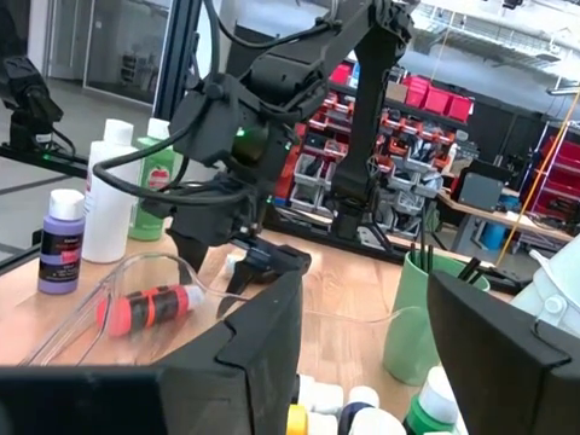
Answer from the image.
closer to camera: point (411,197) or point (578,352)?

point (578,352)

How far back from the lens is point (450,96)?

198.3 cm

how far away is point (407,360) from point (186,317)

22.4 cm

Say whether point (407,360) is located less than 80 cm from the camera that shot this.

yep

